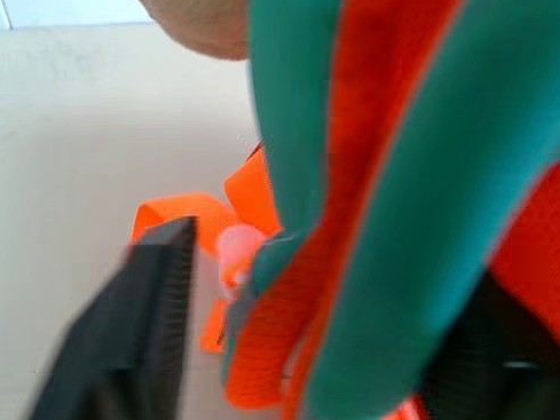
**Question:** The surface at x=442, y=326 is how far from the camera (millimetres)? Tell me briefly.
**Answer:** The distance between the lens and the surface at x=442, y=326 is 65 millimetres.

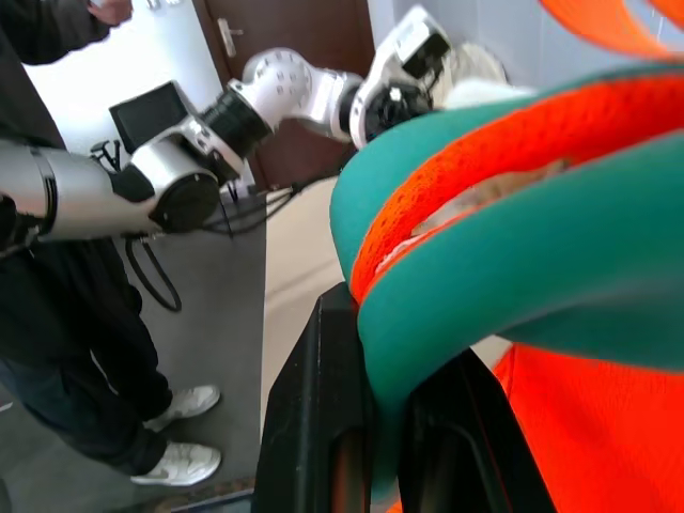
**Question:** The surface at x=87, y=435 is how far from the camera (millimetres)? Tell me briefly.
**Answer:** The distance between the lens and the surface at x=87, y=435 is 838 millimetres.

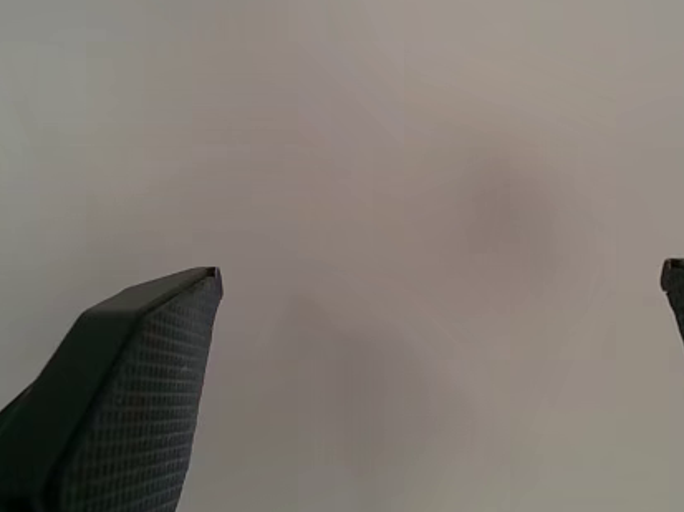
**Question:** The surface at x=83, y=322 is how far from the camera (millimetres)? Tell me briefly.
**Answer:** The distance between the lens and the surface at x=83, y=322 is 78 millimetres.

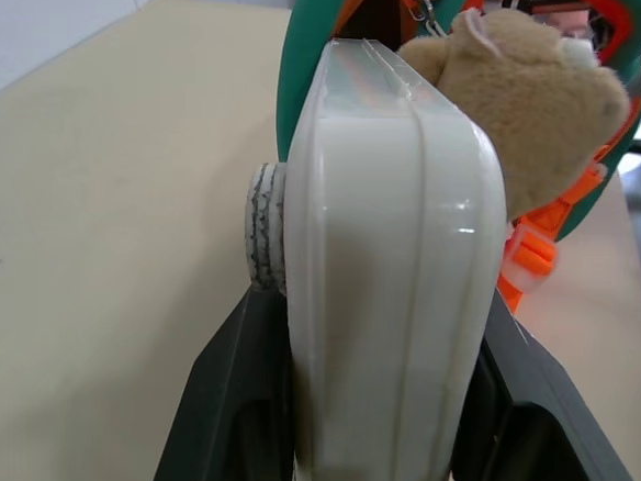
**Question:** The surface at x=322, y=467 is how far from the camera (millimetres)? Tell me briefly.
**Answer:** The distance between the lens and the surface at x=322, y=467 is 64 millimetres.

